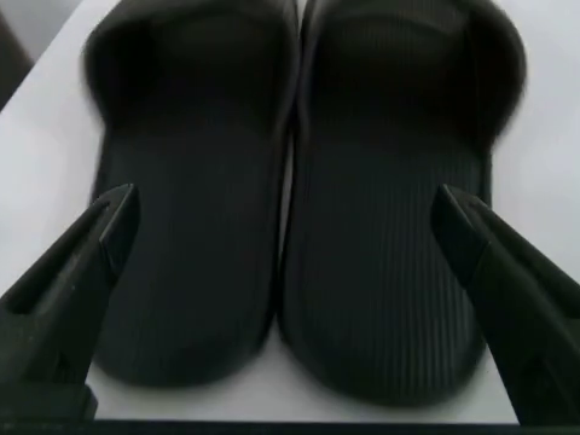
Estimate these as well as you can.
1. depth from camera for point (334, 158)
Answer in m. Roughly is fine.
0.30
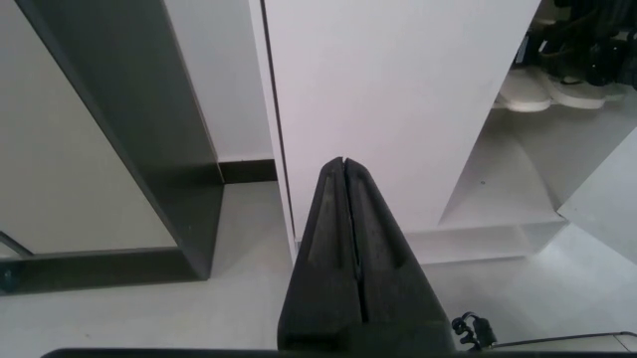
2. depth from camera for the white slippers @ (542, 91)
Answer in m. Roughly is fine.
0.33
